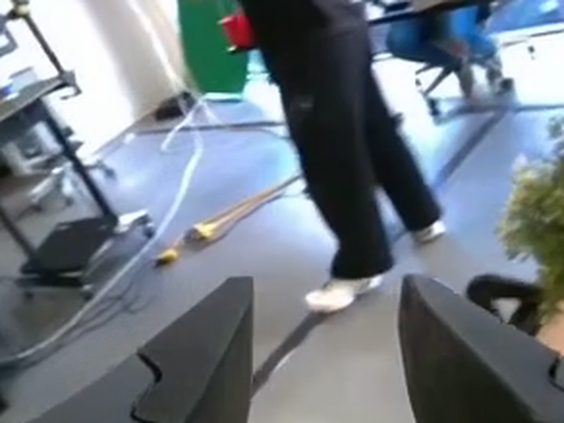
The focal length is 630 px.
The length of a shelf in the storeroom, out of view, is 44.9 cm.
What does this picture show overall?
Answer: It shows a tilted, blurry view of a room with a grey floor, where someone in black trousers and pale shoes stands among cables, office chairs and a leafy plant.
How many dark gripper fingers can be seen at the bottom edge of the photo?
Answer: Two fingers
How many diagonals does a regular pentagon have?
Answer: A regular pentagon has five diagonals.
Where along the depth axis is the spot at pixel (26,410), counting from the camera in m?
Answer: The depth is 2.70 m.
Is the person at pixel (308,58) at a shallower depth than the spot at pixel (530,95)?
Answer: Yes.
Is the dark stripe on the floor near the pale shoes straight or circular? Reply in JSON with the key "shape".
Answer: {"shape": "straight"}
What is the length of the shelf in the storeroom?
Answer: The shelf in the storeroom is 44.9 cm long.
